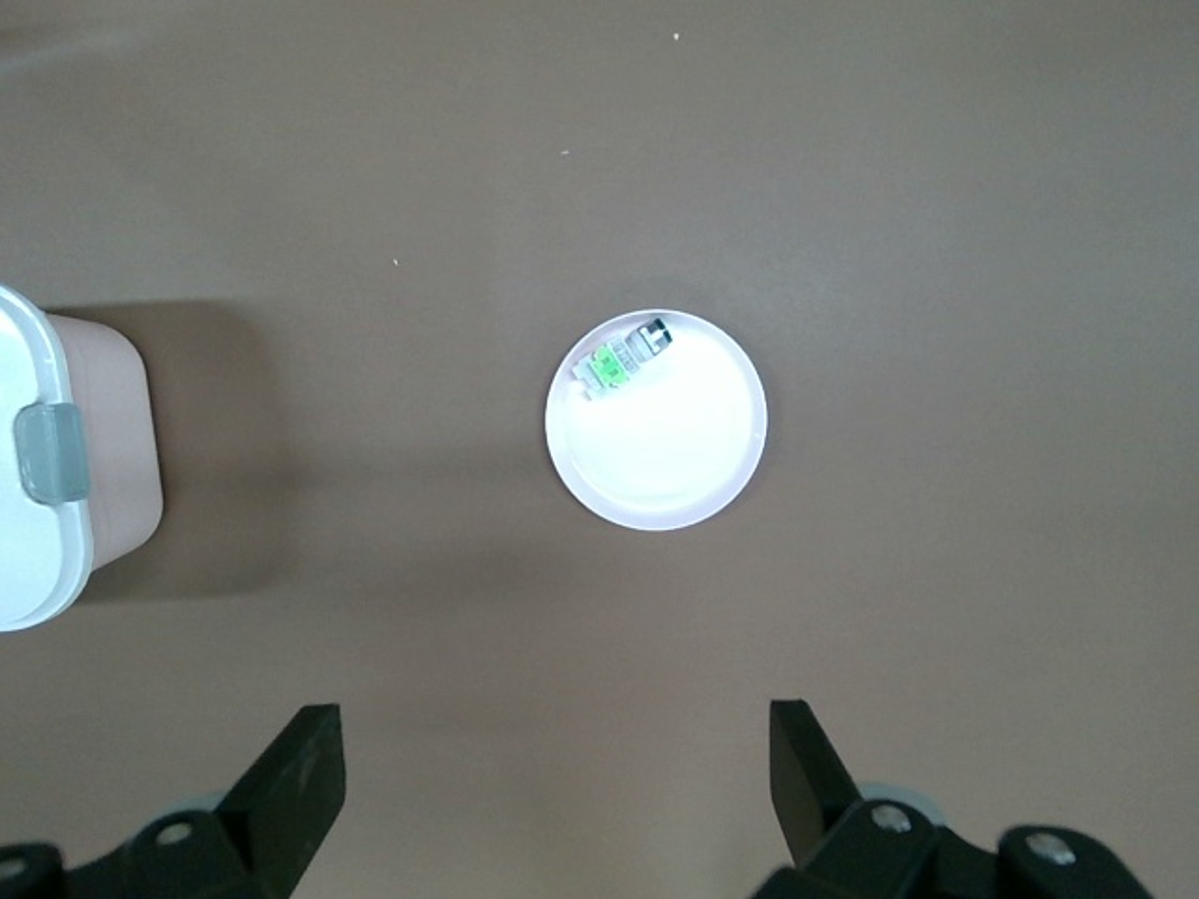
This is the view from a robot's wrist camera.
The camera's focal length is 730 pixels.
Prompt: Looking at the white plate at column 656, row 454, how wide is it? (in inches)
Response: 7 in

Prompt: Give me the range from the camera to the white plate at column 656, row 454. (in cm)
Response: 62 cm

